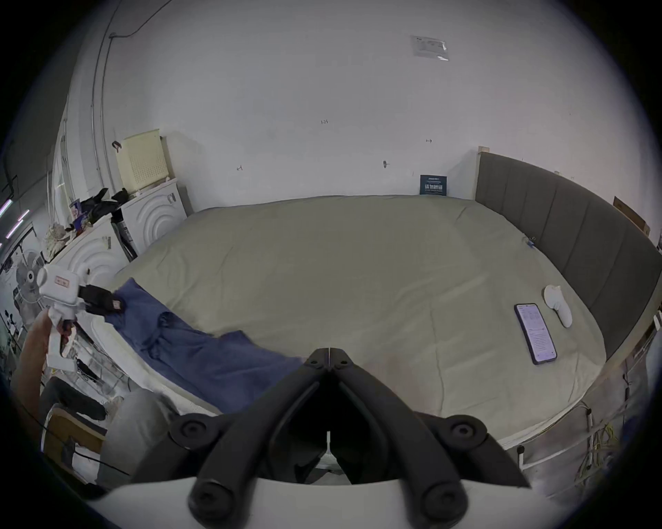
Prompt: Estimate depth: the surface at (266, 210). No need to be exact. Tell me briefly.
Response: Somewhere near 41 inches.

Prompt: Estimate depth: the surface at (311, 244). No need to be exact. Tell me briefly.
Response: Somewhere near 26 inches.

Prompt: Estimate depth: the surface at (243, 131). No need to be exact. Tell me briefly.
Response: Somewhere near 40 inches.

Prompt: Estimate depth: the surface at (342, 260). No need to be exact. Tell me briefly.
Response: Somewhere near 22 inches.

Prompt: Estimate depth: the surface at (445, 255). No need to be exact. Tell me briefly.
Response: Somewhere near 20 inches.

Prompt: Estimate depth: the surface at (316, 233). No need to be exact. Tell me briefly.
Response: Somewhere near 28 inches.

